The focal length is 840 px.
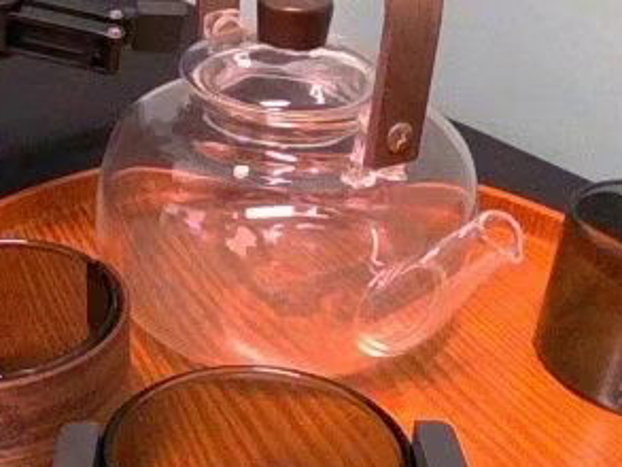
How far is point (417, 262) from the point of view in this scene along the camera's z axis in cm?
26.4

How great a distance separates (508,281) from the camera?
368 mm

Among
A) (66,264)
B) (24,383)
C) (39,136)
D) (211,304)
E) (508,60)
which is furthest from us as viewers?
(508,60)

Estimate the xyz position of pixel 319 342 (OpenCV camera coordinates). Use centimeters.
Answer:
(0.2, 3.5, 27.3)

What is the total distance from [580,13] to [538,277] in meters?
0.170

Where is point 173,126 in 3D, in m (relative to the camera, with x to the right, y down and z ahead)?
(-0.048, -0.037, 0.286)

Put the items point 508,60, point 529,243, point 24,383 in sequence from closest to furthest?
point 24,383
point 529,243
point 508,60

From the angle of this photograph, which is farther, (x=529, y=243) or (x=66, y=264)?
(x=529, y=243)

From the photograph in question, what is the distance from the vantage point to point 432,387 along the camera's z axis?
30.3cm

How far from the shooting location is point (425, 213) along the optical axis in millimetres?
276

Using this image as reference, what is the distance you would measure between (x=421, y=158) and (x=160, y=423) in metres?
0.134

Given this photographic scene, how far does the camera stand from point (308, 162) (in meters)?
0.268

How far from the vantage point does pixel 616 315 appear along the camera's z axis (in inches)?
11.32

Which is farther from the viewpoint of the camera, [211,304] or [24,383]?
[211,304]

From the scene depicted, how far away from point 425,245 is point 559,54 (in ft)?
0.825

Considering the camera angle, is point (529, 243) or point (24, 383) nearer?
point (24, 383)

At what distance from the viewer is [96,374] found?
0.704 ft

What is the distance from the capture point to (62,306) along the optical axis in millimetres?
258

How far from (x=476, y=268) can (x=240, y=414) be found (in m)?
0.082

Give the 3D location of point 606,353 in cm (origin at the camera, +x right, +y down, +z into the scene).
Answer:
(9.9, 4.0, 29.5)

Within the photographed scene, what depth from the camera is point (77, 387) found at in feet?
0.690

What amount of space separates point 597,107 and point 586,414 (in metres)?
0.225
